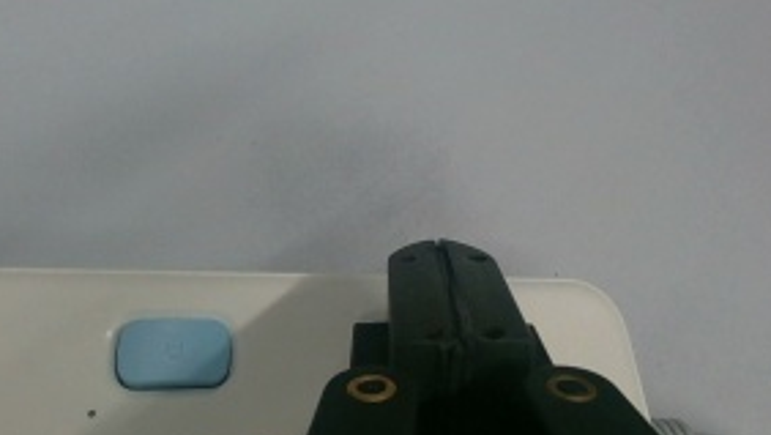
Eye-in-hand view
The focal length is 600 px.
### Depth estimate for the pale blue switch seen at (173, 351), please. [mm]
100mm

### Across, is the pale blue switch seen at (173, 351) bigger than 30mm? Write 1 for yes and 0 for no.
0

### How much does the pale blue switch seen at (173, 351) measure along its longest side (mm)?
18mm

